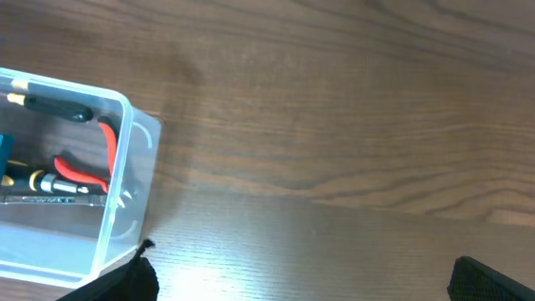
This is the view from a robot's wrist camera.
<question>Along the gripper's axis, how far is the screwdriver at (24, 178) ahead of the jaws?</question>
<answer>23.8 centimeters.</answer>
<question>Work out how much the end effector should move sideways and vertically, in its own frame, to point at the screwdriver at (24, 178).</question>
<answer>Left: 31.8 centimeters / down: 8.3 centimeters.</answer>
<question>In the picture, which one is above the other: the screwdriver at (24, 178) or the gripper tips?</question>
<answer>The screwdriver at (24, 178).</answer>
